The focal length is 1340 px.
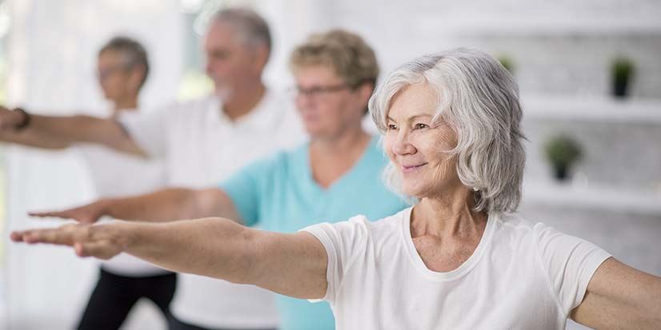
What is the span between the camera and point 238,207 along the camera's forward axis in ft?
10.6

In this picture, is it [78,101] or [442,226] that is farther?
[78,101]

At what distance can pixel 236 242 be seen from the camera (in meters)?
1.99

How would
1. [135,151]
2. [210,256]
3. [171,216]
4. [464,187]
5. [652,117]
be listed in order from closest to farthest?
[210,256]
[464,187]
[171,216]
[135,151]
[652,117]

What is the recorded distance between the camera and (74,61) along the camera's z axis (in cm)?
711

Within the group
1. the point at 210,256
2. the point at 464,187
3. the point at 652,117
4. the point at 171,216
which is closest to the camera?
the point at 210,256

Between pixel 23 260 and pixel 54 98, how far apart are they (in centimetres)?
87

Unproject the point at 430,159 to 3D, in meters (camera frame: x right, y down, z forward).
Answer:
(0.17, -0.01, 2.21)

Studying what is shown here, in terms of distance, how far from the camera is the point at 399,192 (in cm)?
249

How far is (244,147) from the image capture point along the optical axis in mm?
4094

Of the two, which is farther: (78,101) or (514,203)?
(78,101)

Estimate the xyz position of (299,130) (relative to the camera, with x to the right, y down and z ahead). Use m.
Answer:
(-0.09, -0.11, 4.10)

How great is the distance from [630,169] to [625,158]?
60mm

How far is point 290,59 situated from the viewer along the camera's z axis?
136 inches

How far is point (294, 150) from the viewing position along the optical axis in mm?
3449

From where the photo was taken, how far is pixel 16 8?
6.80m

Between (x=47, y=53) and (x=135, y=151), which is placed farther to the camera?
(x=47, y=53)

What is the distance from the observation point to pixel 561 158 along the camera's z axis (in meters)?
6.50

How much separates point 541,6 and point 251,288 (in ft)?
10.8

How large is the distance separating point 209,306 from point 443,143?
6.10 feet

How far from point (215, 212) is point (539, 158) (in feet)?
12.8

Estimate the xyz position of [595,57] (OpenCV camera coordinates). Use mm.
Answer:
(1310, -533, 6629)

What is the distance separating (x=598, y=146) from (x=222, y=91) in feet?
9.48
